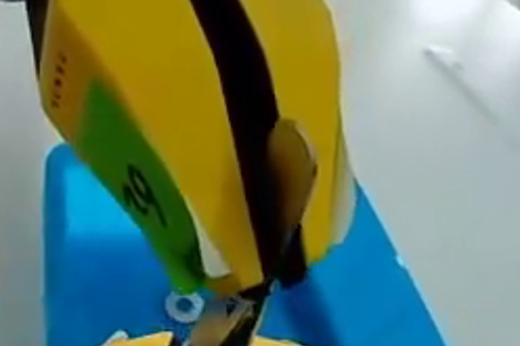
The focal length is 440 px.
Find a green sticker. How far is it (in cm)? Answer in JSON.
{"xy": [126, 164], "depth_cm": 5.9}
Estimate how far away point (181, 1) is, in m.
0.064
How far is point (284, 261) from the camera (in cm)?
5.5
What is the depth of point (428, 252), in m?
0.217
